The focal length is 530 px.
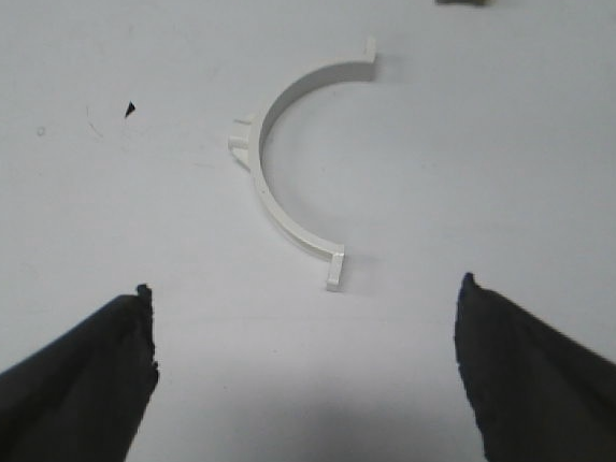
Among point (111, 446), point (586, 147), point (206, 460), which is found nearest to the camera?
point (111, 446)

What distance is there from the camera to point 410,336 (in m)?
0.274

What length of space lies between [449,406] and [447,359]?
0.072 feet

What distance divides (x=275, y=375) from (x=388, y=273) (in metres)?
0.079

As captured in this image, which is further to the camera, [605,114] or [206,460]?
[605,114]

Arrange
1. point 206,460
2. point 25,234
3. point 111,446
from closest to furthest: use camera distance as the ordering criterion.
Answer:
point 111,446
point 206,460
point 25,234

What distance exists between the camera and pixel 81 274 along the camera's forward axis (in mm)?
279

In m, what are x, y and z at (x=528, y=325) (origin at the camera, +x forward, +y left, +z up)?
(0.094, -0.039, -0.016)

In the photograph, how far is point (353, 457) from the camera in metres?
0.257

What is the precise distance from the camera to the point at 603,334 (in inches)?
10.82

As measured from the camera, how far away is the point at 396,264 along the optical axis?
28.5 cm

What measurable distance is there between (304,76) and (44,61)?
15.9cm

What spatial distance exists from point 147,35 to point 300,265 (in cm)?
17.5

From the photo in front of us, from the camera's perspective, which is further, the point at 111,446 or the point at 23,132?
the point at 23,132

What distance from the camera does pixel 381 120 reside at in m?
0.310

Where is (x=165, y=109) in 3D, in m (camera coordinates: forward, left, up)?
(0.309, 0.085, 0.072)

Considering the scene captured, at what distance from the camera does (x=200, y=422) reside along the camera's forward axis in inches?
10.23

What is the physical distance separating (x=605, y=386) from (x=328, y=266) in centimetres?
21.1

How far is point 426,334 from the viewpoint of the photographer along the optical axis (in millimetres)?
274

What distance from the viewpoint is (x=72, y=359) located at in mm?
85

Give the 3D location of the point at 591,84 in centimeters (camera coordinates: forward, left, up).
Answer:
(31.9, -17.1, 8.9)

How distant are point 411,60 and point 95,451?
29.1 centimetres

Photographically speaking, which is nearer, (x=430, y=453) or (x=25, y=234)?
(x=430, y=453)
